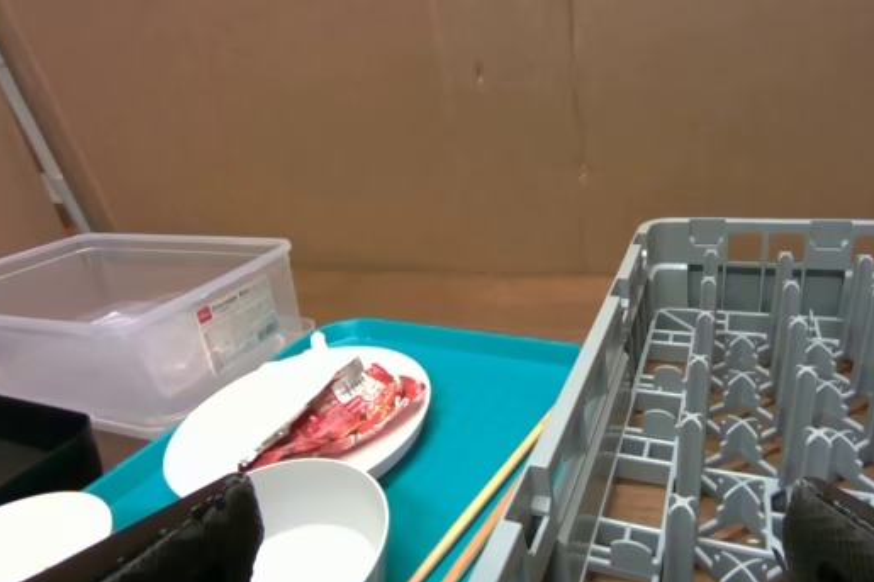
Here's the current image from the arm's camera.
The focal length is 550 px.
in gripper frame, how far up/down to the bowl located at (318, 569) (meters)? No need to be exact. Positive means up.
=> -0.18
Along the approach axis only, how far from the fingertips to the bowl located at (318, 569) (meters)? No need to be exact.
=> 0.14
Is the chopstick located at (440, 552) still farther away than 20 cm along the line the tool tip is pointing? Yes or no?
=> no
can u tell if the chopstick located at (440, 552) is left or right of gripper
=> left
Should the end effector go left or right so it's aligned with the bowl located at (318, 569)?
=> left
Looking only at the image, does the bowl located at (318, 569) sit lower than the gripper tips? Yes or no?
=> yes
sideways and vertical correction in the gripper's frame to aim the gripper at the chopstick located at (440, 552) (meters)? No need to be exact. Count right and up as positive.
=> (-0.04, -0.18)
